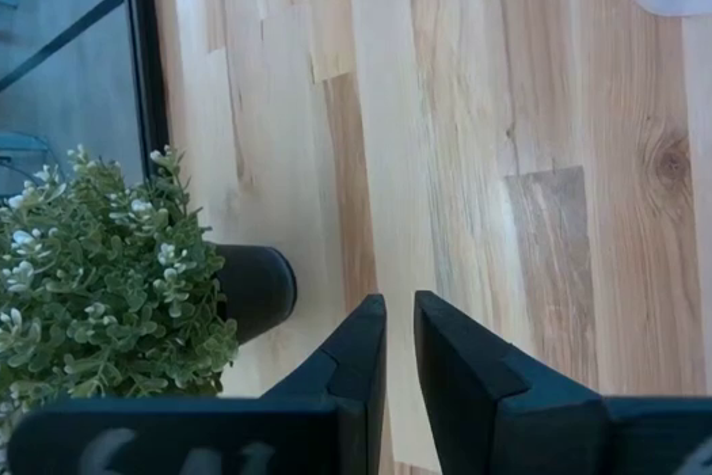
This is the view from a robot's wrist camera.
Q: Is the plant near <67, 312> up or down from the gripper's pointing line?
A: down
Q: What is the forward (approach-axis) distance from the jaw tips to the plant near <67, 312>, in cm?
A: 6.9
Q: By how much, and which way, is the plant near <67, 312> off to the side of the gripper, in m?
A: left: 0.135
